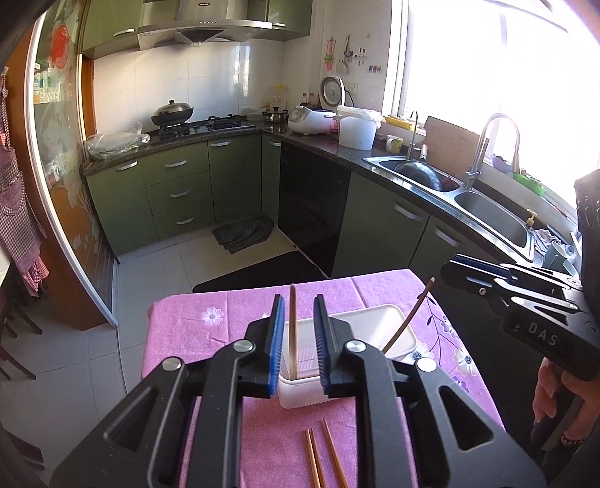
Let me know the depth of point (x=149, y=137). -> Close to 118.1 cm.
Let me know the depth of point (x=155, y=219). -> Close to 140.7 cm.
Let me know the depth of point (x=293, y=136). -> Close to 126.9 cm.
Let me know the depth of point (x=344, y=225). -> Close to 109.8 cm.
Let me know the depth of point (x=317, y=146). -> Close to 107.2 cm.
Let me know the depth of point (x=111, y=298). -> Close to 108.5 cm.
